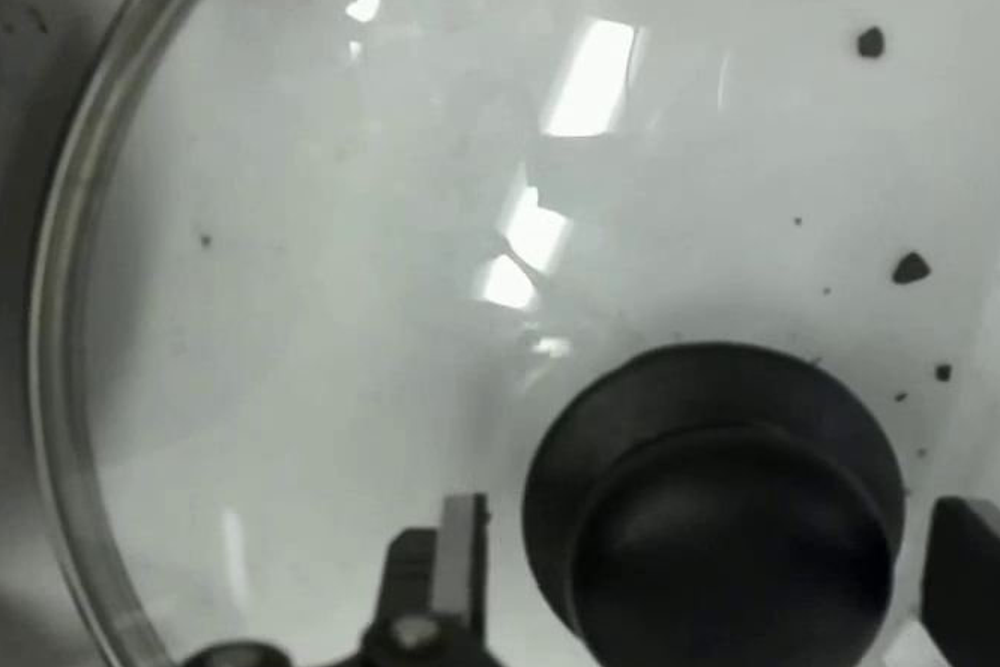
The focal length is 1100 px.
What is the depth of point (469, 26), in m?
0.19
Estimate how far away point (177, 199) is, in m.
0.20
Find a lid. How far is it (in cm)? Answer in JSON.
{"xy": [972, 156], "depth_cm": 18.6}
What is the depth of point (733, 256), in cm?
19.6
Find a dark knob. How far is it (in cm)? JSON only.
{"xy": [712, 507], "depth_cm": 16.4}
